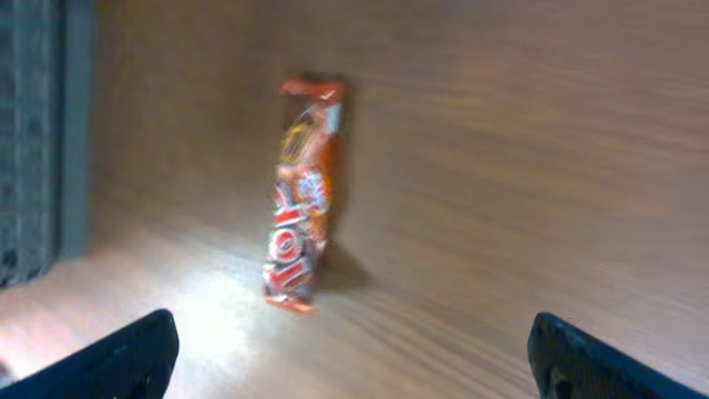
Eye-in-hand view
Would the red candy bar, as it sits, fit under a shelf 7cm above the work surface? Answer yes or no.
yes
